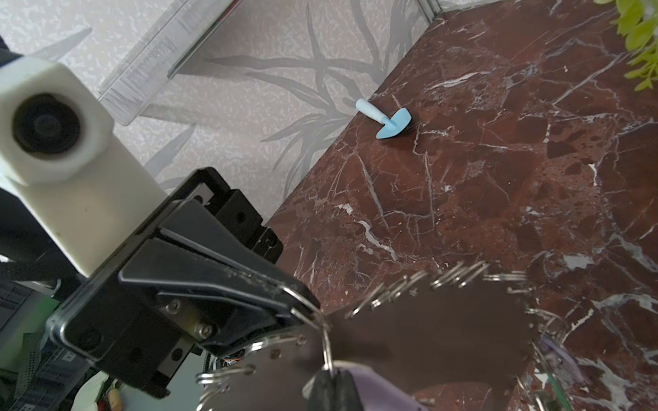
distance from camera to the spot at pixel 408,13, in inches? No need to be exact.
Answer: roughly 31 inches
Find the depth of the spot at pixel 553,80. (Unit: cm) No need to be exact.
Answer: roughly 40 centimeters
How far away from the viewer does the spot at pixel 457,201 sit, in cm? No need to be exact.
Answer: roughly 40 centimeters
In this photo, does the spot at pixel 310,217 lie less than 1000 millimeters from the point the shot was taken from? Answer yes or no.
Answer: yes
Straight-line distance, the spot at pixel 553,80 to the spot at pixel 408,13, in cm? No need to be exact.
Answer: roughly 49 centimeters
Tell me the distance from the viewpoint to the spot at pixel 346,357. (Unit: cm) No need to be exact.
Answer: roughly 11 centimeters
